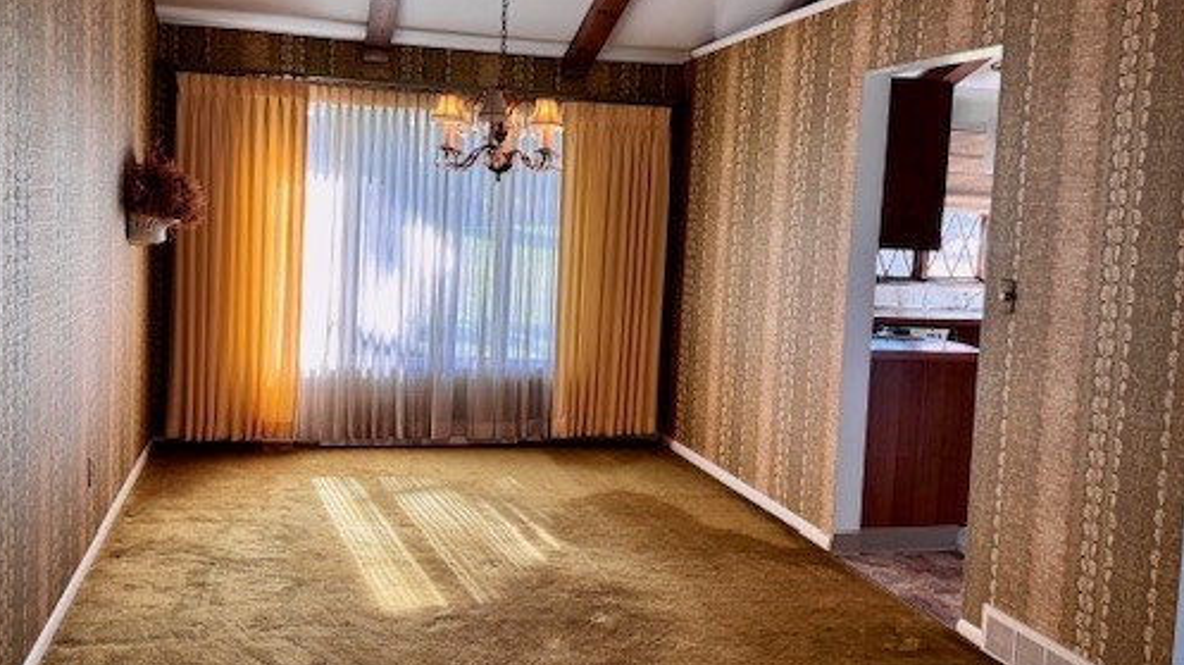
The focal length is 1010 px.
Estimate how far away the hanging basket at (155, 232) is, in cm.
445.3
